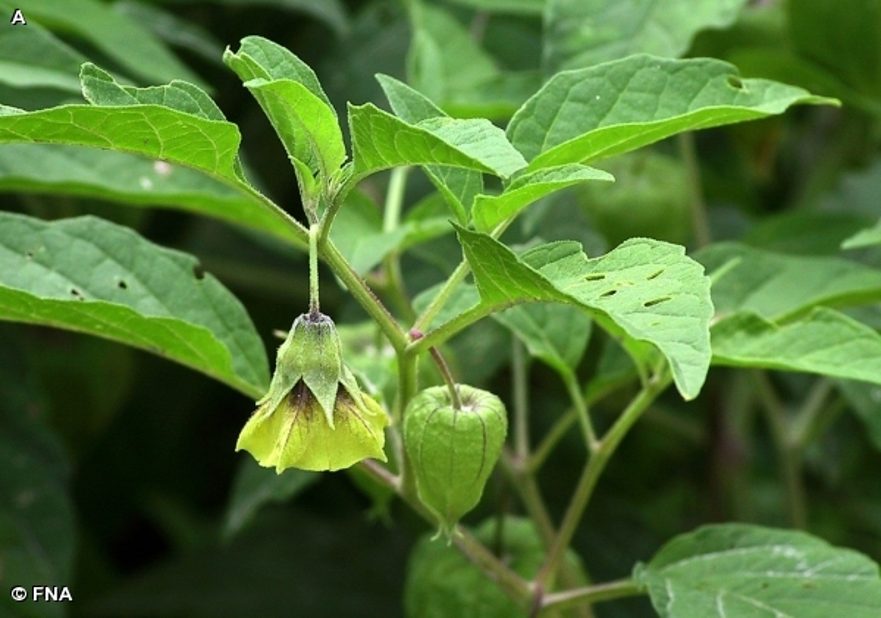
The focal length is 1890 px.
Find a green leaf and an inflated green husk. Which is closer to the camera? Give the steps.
Green leaf: at (637, 107), depth: about 26.0 cm
Inflated green husk: at (452, 448), depth: about 23.6 cm
Depths: 23.6 < 26.0
Answer: inflated green husk
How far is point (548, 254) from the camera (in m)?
0.23
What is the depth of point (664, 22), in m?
0.32
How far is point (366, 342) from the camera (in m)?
0.32
